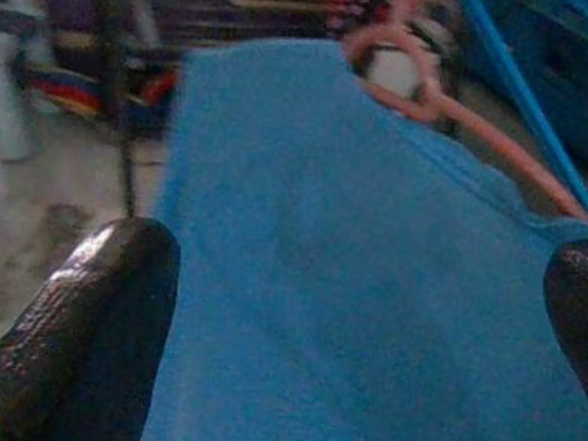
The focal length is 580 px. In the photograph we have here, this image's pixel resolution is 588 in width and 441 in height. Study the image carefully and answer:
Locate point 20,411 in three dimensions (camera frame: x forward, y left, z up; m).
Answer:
(0.059, 0.027, -0.019)

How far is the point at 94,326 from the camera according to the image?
0.228 feet

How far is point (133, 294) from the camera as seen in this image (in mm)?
80

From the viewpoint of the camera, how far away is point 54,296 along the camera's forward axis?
7.3 cm

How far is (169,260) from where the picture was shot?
96 millimetres

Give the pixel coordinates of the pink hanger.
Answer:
(438, 92)

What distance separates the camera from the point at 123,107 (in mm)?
797

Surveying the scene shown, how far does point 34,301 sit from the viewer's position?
0.074 meters

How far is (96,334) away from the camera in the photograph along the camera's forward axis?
0.227 feet

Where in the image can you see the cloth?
(338, 364)

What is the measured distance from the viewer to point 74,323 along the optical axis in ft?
0.224
